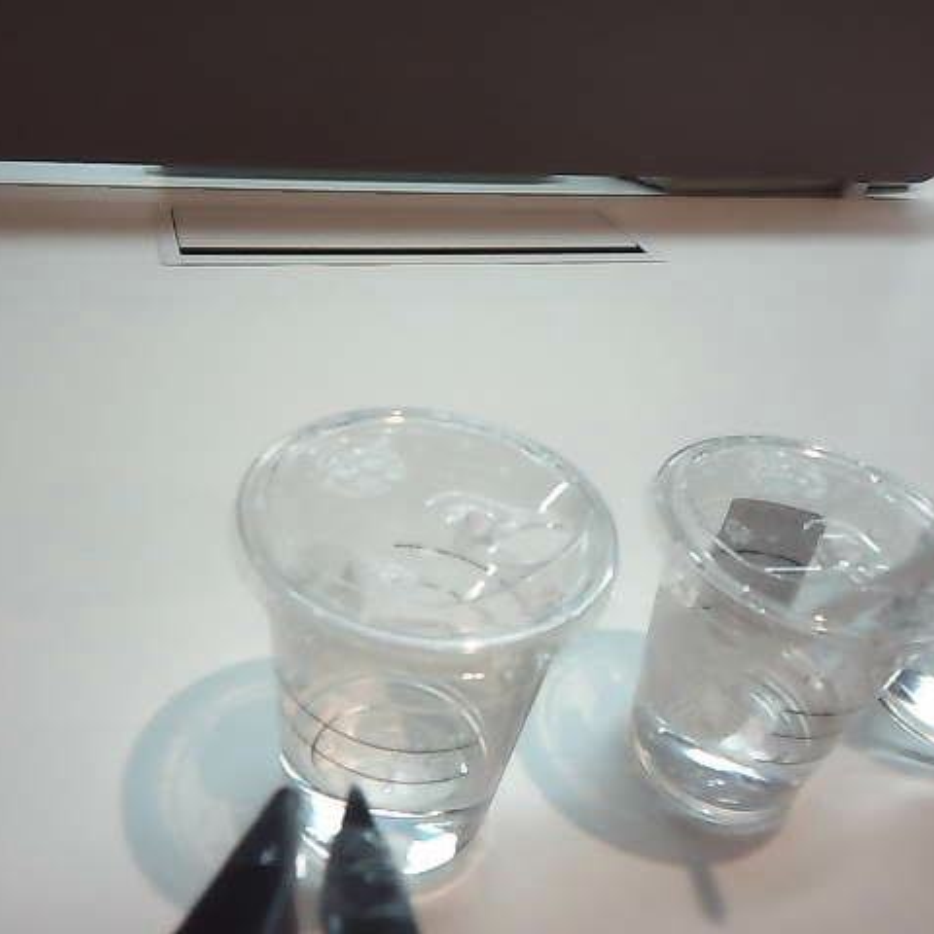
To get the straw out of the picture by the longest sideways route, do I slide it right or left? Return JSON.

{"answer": "left"}

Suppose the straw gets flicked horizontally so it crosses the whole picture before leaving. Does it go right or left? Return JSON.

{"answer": "left"}

